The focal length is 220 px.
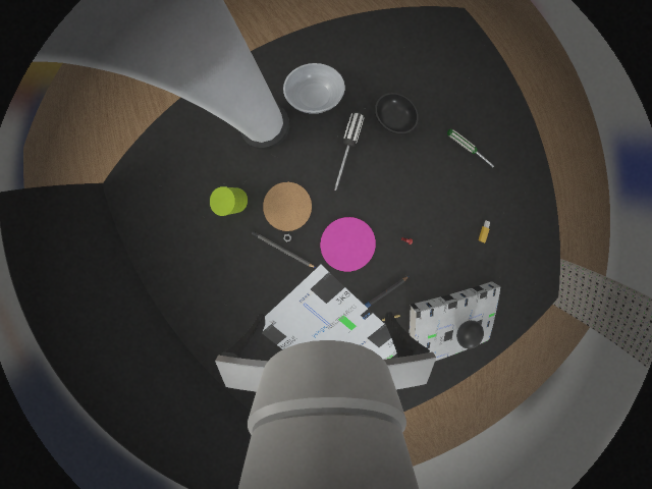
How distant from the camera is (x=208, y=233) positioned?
1.270ft

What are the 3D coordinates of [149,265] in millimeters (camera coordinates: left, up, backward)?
(429, -51, -398)

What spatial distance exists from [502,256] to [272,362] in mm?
578

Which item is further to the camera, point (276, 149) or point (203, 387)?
point (203, 387)

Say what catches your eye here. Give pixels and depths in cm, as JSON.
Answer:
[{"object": "coaster", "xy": [347, 243], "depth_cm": 39.5}, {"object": "cylinder", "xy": [227, 201], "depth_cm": 31.4}, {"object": "pencil", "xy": [281, 249], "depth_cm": 39.1}, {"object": "bowl", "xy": [314, 88], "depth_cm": 32.9}, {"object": "screwdriver", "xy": [350, 138], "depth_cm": 33.6}]

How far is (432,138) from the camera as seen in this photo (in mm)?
357

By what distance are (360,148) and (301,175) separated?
119mm

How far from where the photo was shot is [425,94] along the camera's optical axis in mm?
335

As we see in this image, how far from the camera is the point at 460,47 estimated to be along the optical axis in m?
0.298

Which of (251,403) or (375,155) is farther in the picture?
(251,403)

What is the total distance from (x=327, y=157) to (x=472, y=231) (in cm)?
34.7

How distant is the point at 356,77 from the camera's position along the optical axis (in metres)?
0.328

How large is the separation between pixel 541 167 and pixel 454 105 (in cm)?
34.9

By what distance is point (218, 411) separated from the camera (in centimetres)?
41.5

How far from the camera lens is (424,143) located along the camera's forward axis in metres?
0.359

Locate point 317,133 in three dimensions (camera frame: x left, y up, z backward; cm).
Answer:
(1.6, 19.9, -35.4)

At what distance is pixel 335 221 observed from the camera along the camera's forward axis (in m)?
0.386

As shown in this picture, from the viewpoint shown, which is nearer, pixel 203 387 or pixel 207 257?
pixel 207 257
